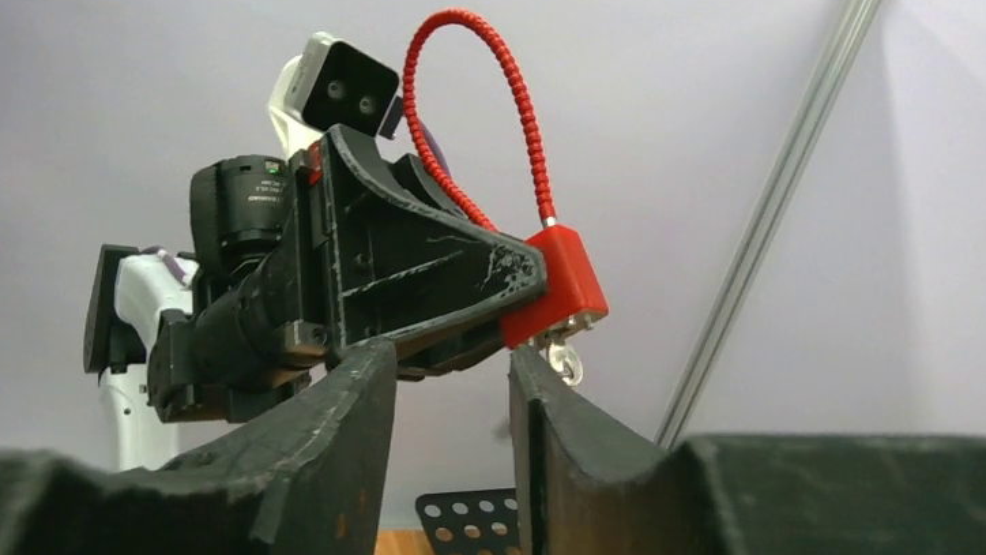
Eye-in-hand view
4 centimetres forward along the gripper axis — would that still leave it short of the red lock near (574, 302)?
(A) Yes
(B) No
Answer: B
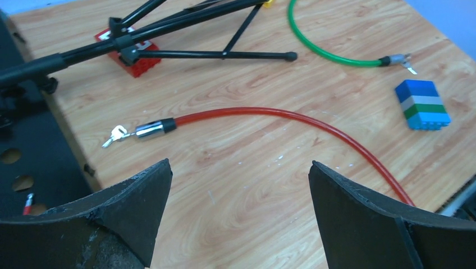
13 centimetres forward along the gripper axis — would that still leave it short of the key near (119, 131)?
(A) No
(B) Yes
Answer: B
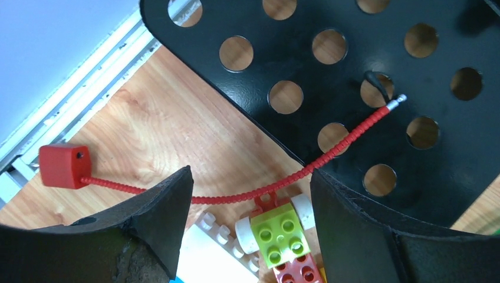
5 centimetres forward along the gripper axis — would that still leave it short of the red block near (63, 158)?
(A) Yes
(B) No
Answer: B
